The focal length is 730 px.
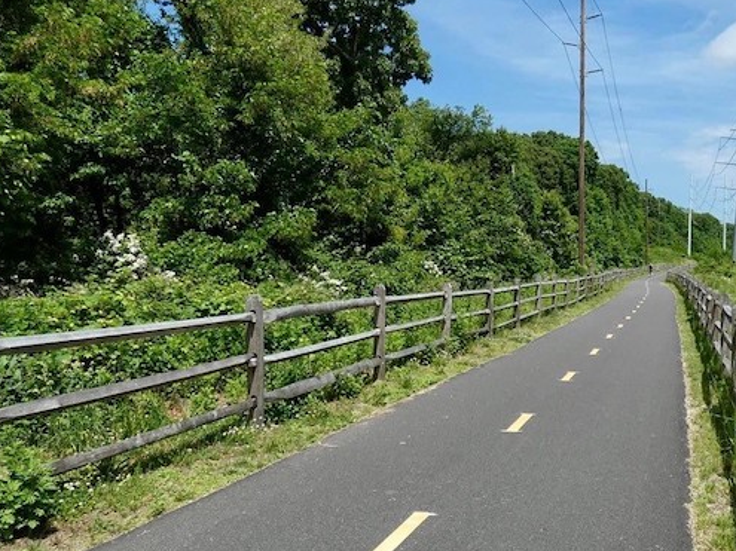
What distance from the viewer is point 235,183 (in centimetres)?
1740

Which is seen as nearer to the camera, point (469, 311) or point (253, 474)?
point (253, 474)

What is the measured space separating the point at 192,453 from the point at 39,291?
7.21 meters

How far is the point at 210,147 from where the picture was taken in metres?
17.9

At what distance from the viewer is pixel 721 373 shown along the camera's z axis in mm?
10432

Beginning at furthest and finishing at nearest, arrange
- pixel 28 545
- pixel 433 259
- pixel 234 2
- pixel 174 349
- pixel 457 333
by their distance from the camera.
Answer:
pixel 433 259 → pixel 234 2 → pixel 457 333 → pixel 174 349 → pixel 28 545

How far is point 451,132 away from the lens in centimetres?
5486

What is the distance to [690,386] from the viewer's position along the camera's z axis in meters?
11.1

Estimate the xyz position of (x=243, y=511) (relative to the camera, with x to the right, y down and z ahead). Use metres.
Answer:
(-0.91, 1.78, 5.68)

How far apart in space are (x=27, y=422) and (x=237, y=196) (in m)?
10.8

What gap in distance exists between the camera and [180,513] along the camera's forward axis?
18.7ft

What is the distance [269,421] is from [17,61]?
9167 mm

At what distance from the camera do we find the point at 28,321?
7.59 meters

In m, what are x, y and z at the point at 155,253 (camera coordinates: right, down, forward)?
(-4.21, -0.44, 15.82)

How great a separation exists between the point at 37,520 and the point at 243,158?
1380 centimetres

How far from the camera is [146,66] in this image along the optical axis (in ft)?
60.1

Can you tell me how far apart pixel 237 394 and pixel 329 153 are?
38.3 ft

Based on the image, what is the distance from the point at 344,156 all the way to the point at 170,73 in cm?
463

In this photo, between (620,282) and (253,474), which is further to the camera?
(620,282)

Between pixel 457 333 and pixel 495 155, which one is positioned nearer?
pixel 457 333

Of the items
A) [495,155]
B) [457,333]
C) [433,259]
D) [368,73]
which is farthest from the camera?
[495,155]

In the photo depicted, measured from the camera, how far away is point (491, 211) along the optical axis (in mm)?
34216

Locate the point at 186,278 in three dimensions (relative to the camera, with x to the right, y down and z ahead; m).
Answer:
(-2.97, 0.06, 13.01)
